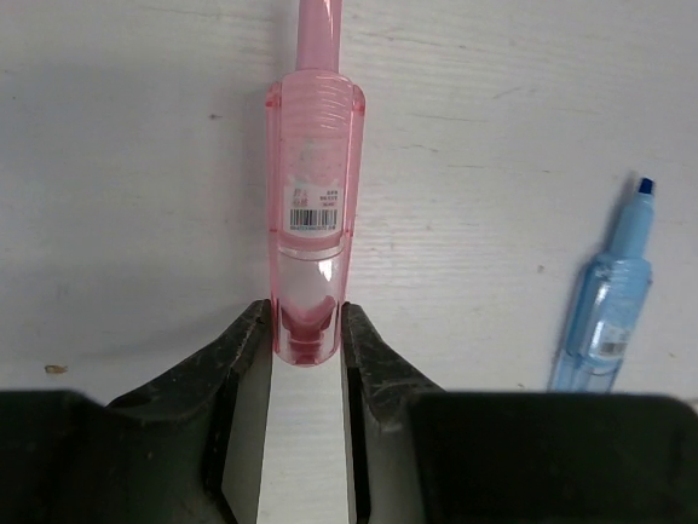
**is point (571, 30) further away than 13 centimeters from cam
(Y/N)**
Y

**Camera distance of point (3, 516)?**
Roughly 3.1 centimeters from the viewpoint.

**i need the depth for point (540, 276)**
Roughly 19.7 centimeters from the viewpoint.

